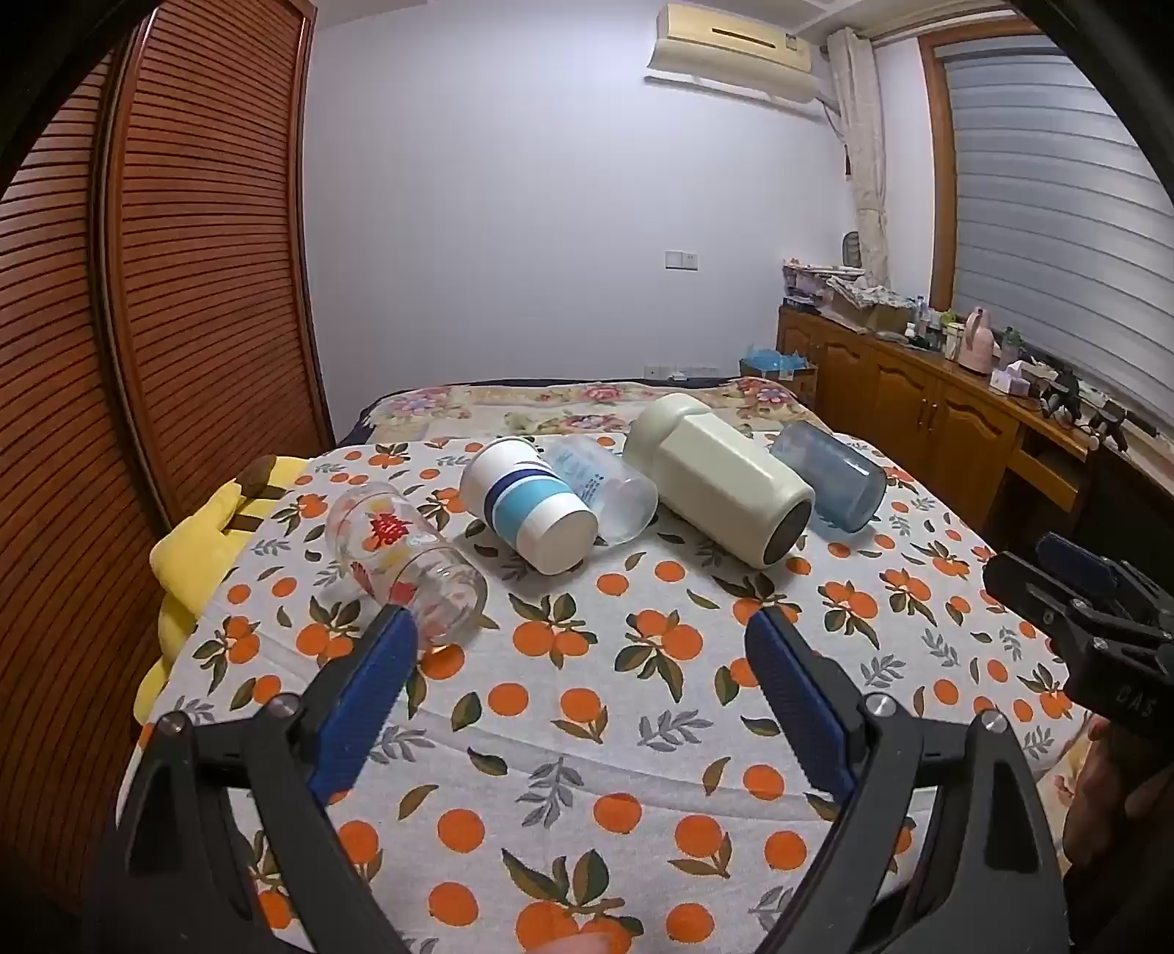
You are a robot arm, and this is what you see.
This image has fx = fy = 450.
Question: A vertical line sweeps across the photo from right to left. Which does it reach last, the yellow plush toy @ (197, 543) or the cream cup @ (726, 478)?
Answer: The yellow plush toy.

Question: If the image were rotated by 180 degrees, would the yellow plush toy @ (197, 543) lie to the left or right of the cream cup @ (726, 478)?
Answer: Right.

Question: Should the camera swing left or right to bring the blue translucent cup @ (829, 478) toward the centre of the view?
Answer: Right.

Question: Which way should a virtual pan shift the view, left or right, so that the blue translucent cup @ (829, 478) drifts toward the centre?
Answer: Right.

